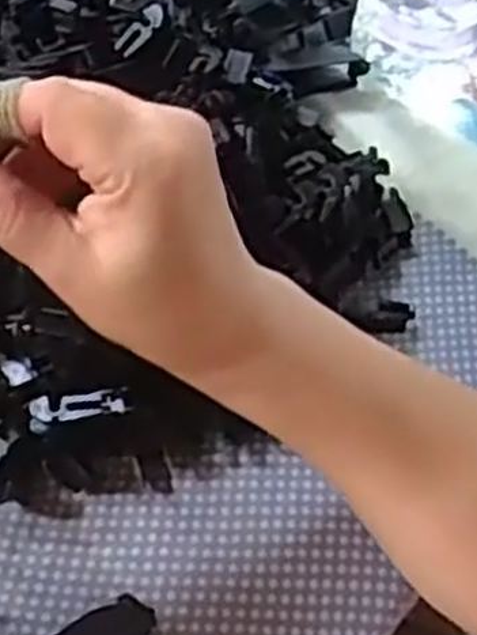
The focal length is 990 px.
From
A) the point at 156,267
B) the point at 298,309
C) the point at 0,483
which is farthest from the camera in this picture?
the point at 0,483

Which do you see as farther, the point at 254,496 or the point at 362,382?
the point at 254,496

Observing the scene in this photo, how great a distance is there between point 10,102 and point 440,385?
17.7 centimetres

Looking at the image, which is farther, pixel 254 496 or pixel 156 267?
pixel 254 496

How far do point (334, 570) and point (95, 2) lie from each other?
0.261 meters

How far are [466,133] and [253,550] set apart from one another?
247 mm

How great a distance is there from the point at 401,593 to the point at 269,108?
20.7 cm

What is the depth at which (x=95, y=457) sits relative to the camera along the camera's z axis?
388 millimetres

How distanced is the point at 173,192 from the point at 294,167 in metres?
0.160

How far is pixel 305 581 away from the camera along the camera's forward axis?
1.226 feet

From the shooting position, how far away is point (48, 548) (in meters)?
0.371

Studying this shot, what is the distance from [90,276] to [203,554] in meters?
0.129

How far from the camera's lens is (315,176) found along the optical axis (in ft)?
1.385

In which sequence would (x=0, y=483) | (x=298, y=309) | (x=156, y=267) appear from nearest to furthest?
(x=156, y=267) → (x=298, y=309) → (x=0, y=483)

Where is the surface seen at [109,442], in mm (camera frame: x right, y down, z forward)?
(-50, 48, 391)

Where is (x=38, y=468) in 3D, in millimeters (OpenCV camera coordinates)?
(-77, 58, 383)

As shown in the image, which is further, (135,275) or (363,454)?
(363,454)

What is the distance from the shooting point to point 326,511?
1.270 feet

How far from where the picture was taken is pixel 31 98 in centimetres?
28.4

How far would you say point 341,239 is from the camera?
438 millimetres

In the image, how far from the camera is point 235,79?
443 millimetres

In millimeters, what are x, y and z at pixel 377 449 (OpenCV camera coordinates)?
(45, 43, 339)

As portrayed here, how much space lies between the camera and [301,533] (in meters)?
0.382
